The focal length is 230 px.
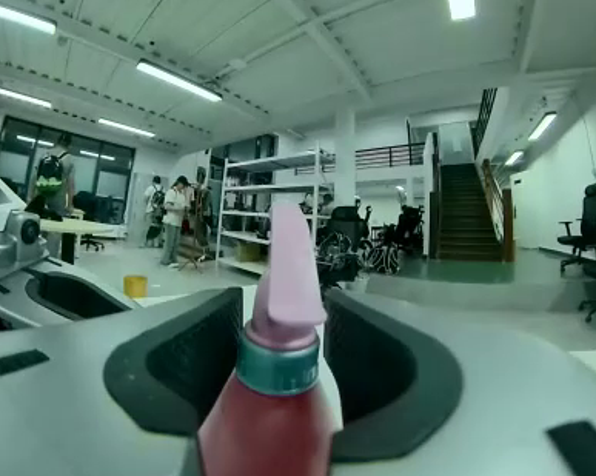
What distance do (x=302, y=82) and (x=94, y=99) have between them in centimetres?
373.2

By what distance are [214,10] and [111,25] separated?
128.5 centimetres

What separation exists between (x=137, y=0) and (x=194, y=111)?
2561 mm

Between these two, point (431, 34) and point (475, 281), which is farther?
point (475, 281)

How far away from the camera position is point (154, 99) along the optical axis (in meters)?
3.15

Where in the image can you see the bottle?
(264, 436)

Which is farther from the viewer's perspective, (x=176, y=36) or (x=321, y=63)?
(x=321, y=63)

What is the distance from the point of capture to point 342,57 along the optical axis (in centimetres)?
205.4

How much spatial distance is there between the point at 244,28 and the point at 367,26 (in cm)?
131.3

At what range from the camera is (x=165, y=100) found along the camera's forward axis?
3.23m

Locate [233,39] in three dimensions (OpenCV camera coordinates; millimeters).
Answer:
(-700, -2174, 1917)

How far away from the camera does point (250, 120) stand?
3.94 metres

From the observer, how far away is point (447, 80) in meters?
2.33

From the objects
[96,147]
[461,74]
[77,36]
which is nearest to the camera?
[77,36]

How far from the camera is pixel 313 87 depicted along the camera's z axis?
2.94 meters

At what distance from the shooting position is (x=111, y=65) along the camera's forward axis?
2.07 m

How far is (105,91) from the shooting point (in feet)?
8.90

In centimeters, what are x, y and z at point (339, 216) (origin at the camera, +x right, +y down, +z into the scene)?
(49.3, -24.6, 275.7)
